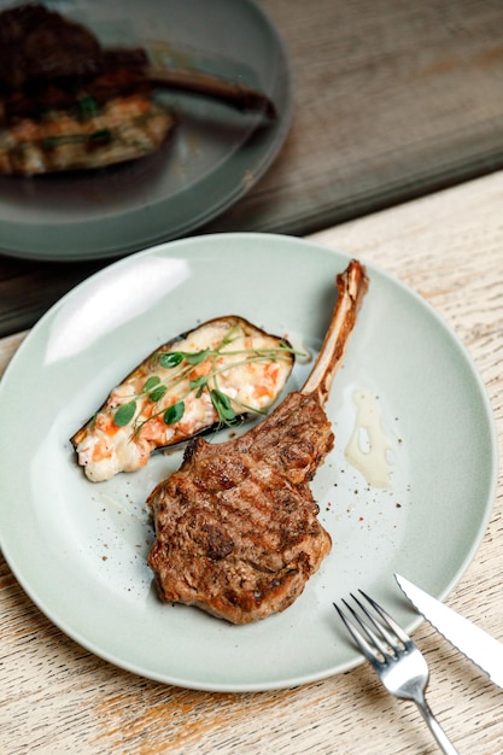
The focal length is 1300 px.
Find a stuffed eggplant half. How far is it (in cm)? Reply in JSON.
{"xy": [183, 393], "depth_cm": 74.7}
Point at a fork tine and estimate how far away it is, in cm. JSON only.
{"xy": [370, 628], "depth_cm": 66.6}
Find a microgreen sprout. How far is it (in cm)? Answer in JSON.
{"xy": [197, 382], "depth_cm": 74.3}
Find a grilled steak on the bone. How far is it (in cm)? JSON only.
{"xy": [252, 499], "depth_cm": 68.3}
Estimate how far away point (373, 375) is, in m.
0.78
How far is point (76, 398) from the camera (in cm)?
76.4
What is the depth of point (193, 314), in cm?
80.8
